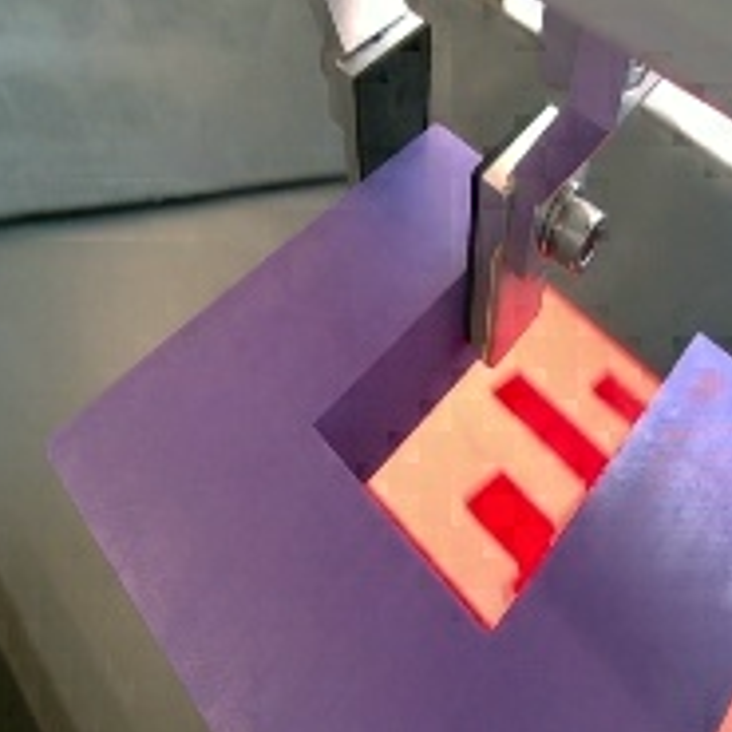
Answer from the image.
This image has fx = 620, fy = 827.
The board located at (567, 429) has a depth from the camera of 31.7 cm.
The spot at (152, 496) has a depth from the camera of 10.6 cm.
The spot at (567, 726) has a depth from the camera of 8.5 cm.
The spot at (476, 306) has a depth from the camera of 13.0 cm.
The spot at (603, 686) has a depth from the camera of 8.7 cm.
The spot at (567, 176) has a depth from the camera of 11.5 cm.
